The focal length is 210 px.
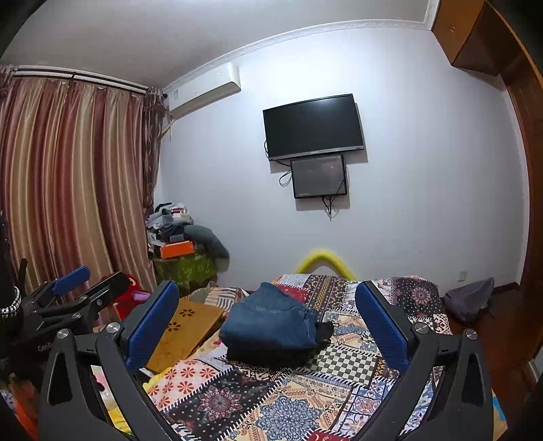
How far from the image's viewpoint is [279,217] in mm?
1681

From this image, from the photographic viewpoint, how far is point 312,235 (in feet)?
5.244

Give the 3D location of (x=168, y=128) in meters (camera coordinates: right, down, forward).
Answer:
(-1.108, -1.102, 2.028)

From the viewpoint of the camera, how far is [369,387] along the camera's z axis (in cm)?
33.6

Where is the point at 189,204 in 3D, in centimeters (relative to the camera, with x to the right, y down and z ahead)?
(-76.8, -21.1, 202.9)

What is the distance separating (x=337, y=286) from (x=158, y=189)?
2.092 metres

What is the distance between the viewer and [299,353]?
46.5 cm

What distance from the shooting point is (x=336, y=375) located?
1.298ft

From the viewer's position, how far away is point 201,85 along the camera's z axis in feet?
5.312

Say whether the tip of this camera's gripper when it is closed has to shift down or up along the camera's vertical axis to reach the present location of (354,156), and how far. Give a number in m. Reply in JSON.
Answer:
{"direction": "up", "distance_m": 0.533}

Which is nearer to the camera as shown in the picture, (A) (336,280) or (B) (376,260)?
(A) (336,280)

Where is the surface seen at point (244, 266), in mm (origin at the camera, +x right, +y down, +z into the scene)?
(-185, 375, 1886)

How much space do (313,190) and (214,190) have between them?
92.6 centimetres

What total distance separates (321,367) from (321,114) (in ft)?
4.996

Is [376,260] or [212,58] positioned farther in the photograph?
[212,58]

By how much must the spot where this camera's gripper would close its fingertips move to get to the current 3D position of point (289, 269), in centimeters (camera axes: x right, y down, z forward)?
(20.7, 33.7, 158.8)

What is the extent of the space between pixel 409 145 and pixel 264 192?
4.012 feet

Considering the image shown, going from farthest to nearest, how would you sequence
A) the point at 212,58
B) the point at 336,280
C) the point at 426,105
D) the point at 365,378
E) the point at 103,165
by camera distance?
the point at 212,58, the point at 103,165, the point at 426,105, the point at 336,280, the point at 365,378

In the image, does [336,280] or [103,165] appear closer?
[336,280]

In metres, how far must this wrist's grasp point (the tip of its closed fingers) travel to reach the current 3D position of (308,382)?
0.457

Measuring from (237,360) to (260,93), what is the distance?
186.4 centimetres

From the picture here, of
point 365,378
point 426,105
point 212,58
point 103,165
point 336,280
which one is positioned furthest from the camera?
point 212,58

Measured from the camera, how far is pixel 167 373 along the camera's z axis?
417 millimetres

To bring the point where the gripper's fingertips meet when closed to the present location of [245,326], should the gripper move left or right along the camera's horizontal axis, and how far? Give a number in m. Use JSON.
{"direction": "left", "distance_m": 0.051}

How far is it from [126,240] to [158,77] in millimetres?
1770

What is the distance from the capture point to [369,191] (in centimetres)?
137.0

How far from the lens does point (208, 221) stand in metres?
1.963
